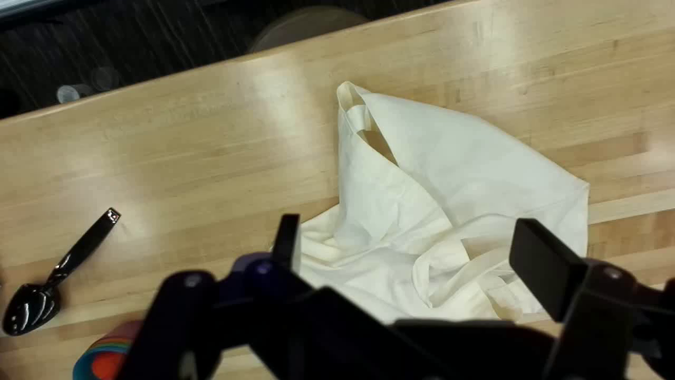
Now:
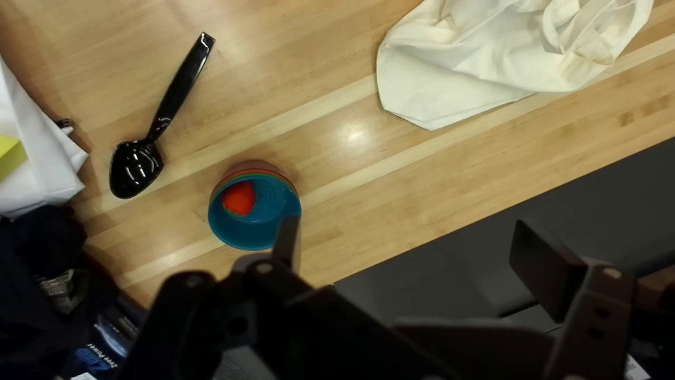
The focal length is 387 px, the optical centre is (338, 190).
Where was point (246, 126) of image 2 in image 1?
[142, 289]
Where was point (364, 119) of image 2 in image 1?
hidden
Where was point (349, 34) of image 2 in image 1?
[245, 230]
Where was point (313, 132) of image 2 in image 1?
hidden
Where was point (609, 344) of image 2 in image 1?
on the gripper
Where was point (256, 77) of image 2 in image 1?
[155, 251]
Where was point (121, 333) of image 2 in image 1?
out of view
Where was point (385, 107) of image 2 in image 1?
hidden
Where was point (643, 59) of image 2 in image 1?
hidden
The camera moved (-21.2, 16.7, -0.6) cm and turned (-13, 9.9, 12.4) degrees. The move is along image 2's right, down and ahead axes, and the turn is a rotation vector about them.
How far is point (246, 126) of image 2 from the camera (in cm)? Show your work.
In image 1: (142, 289)
Lens distortion: small
Without the rotation = (142, 289) rotated by (13, -9.9, -12.4) degrees = (80, 254)
Disparity in x = 80 - 246 = -166 px
Pixels from centre = 80 - 338 = -258 px
Depth = (focal length * move right - pixels from centre * move ahead) / disparity = (387 * (-21.2) - (-258) * (-0.6)) / (-166) = (-8204.4 - 154.8) / (-166) = -8359.2 / (-166) = 50.4 cm
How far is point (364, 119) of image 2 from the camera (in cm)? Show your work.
In image 1: hidden, so can't triangulate
Depth by eye ≈ 53.5 cm
